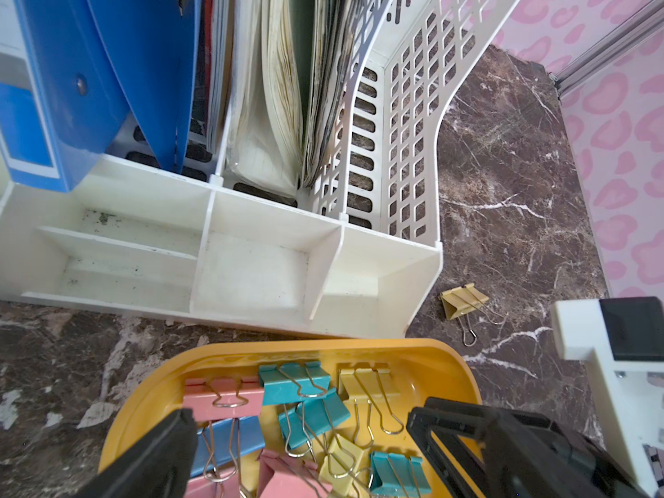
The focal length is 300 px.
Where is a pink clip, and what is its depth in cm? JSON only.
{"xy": [292, 490], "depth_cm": 19.3}
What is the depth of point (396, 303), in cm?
26.5
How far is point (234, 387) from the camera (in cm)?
21.0
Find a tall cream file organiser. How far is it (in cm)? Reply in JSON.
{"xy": [265, 250], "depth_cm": 23.5}
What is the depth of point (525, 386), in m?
0.349
